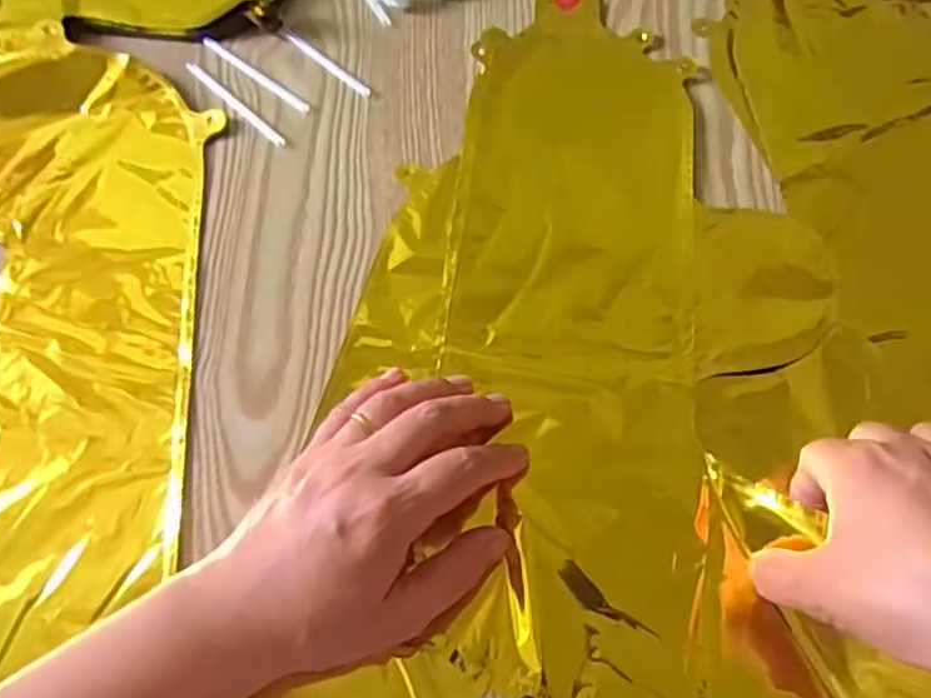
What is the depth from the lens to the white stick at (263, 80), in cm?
41.4
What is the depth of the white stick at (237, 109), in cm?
40.4
